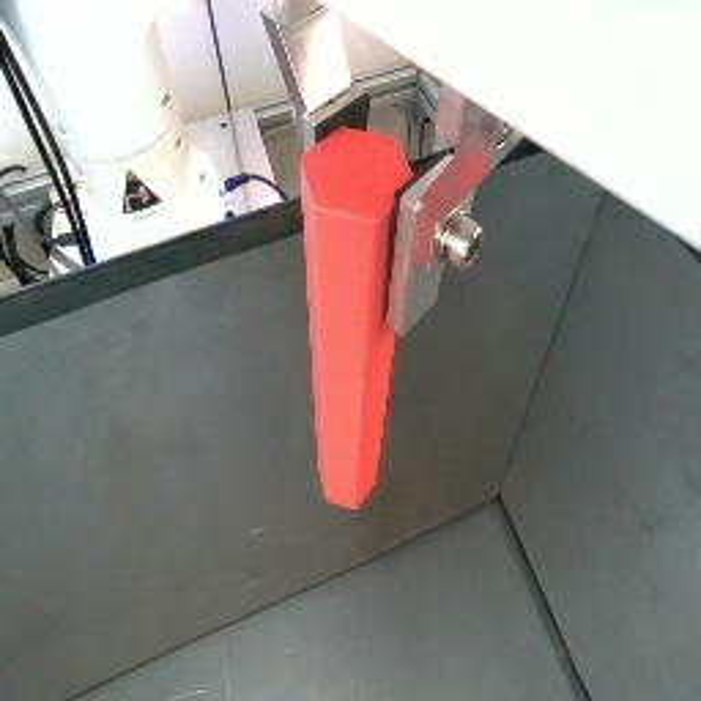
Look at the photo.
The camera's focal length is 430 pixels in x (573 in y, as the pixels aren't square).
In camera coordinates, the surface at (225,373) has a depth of 0.31 m.
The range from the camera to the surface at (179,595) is 0.33 m.
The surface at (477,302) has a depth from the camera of 0.34 m.
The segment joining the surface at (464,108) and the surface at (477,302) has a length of 0.25 m.
